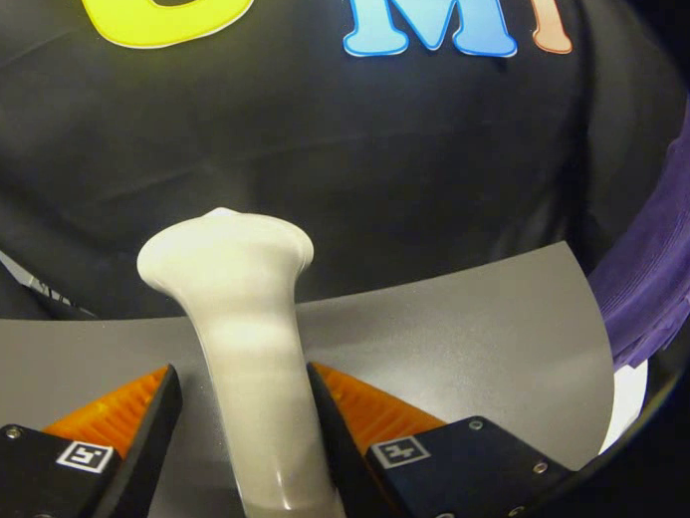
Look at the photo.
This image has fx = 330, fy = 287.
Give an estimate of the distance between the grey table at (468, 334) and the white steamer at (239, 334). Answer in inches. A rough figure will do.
Around 5 in.

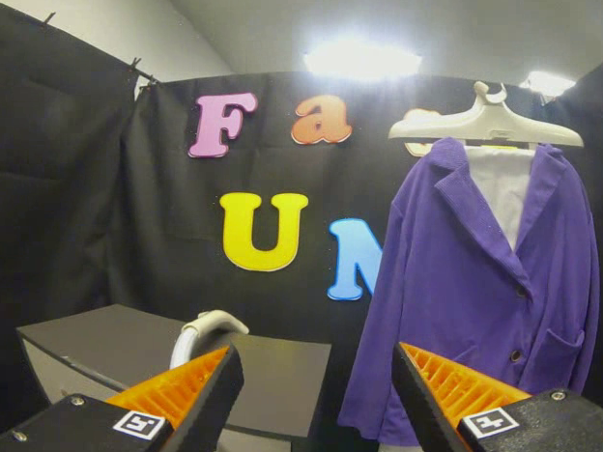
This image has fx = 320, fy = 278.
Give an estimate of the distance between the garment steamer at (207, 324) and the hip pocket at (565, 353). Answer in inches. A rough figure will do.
Around 25 in.

